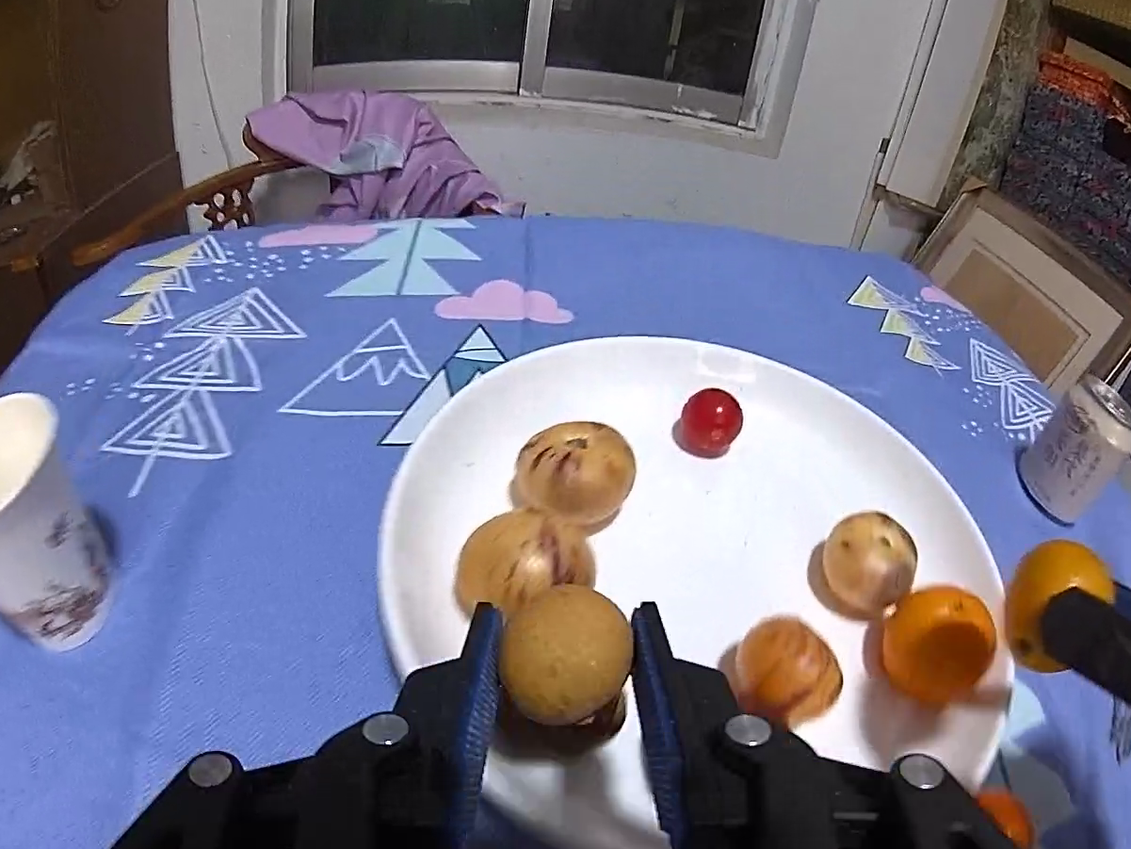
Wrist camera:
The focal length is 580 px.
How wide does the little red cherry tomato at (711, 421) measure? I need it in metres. roughly 0.029 m
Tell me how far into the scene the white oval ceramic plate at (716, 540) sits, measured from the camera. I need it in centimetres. roughly 24.0 cm
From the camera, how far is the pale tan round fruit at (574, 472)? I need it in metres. roughly 0.211 m
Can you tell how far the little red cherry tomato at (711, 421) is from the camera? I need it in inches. roughly 10.3 in
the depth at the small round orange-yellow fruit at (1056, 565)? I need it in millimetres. roughly 115 mm
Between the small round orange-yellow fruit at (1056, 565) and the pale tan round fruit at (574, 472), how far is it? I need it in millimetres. roughly 164 mm
